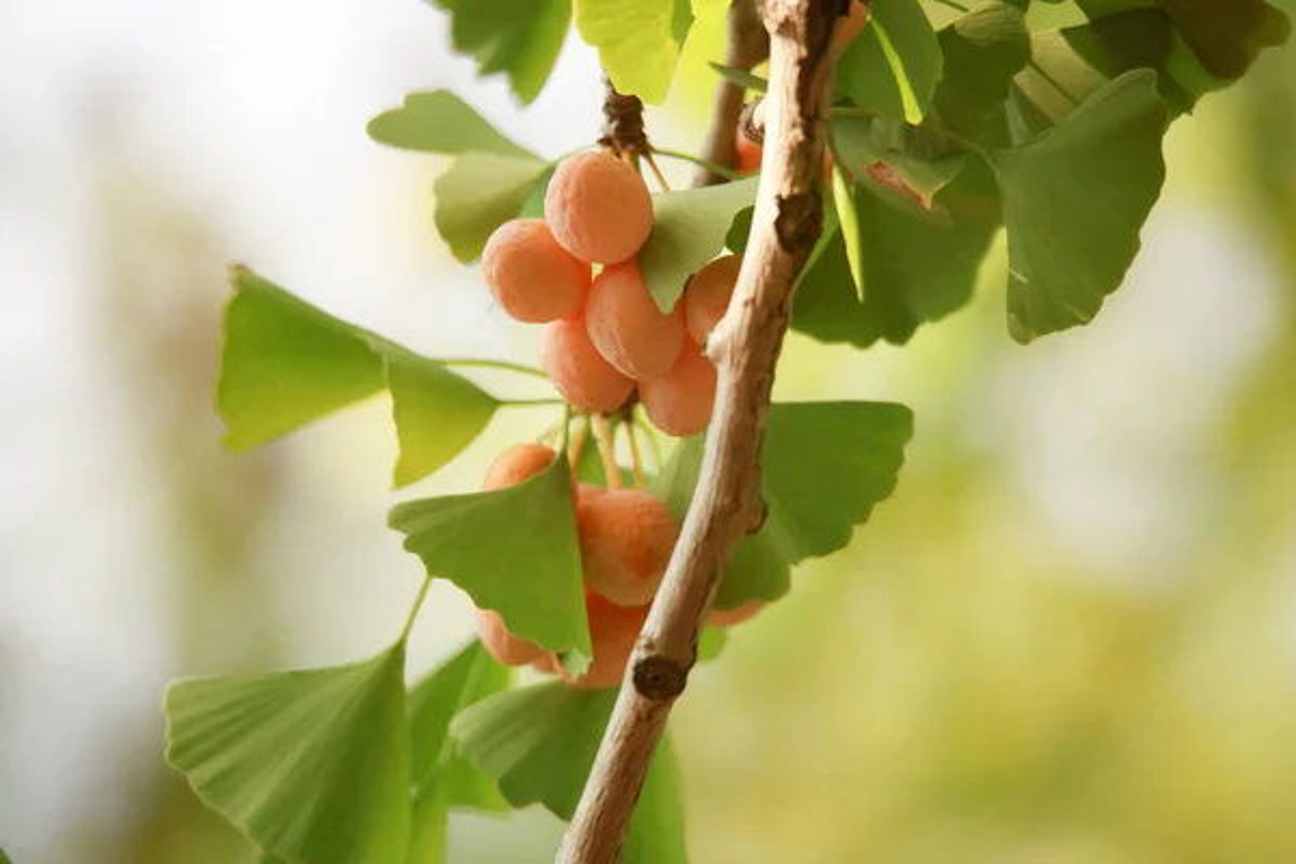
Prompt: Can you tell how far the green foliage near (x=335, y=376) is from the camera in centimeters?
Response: The depth is 49.5 cm.

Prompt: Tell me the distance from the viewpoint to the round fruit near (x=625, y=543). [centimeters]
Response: About 46.8 cm from the camera.

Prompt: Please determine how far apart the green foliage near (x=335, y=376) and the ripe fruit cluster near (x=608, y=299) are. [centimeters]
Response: About 8.0 cm, straight-line.

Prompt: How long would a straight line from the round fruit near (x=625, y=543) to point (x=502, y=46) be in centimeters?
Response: It's about 12.7 cm.

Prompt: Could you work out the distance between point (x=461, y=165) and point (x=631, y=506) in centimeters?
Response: Straight line: 9.3 cm.

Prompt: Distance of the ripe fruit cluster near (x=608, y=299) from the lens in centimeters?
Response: About 45.0 cm from the camera.

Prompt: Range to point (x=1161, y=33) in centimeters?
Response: I'd estimate 49.3 cm.

